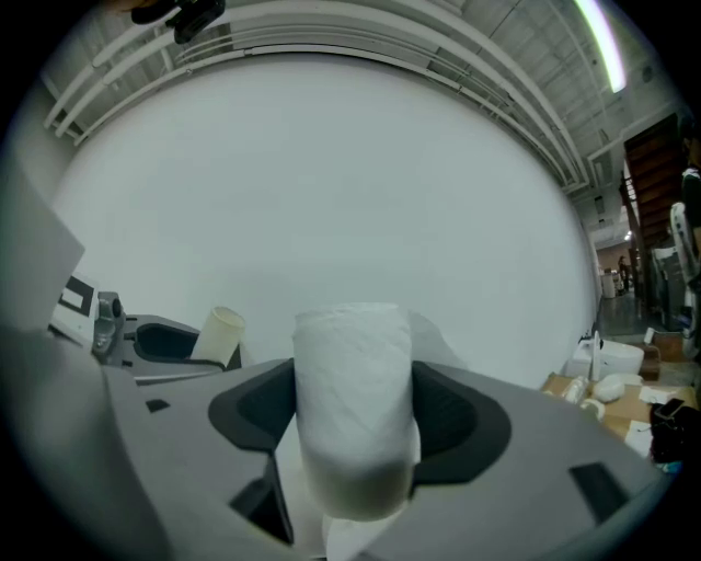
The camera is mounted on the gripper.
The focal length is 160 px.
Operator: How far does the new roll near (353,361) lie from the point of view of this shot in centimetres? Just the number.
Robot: 7.0
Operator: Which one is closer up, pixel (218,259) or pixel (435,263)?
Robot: pixel (218,259)
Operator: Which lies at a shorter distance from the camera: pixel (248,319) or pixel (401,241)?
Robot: pixel (248,319)
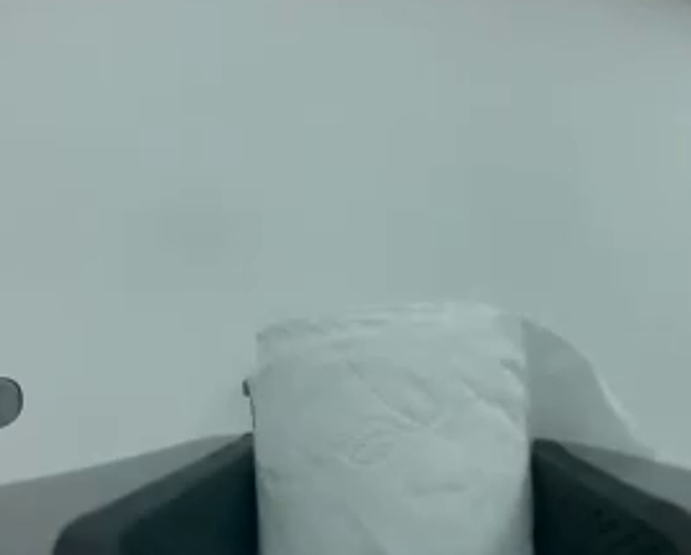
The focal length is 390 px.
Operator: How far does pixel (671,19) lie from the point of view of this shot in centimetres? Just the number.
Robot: 96.5
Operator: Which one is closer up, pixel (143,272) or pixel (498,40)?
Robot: pixel (143,272)
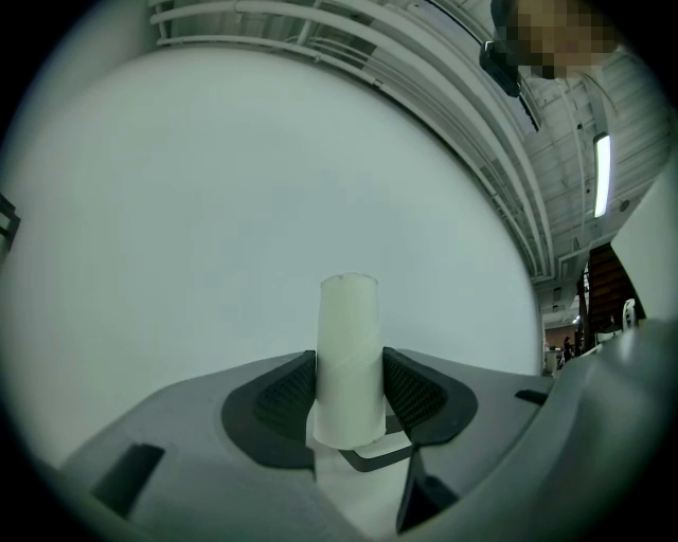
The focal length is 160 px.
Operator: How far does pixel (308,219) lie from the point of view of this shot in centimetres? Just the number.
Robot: 24.8
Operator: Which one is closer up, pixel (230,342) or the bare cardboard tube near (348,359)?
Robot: bare cardboard tube near (348,359)
